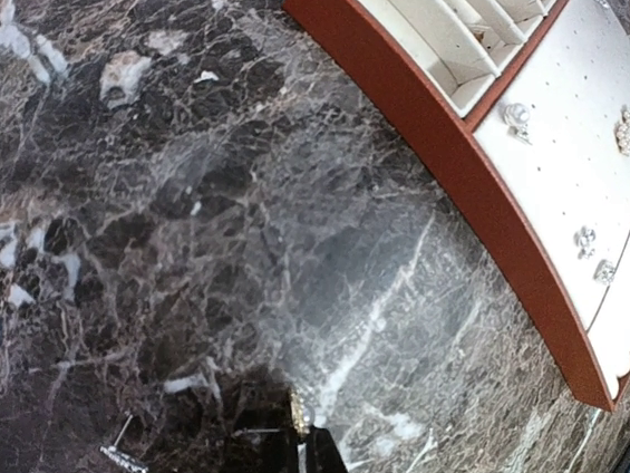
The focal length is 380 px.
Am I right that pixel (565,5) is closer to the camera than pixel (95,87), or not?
no

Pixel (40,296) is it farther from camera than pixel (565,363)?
no

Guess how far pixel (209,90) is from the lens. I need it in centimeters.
9.3

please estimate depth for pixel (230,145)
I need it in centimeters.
9.5

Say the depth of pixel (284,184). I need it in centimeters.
10.0

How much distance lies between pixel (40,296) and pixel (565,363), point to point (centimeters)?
19.1

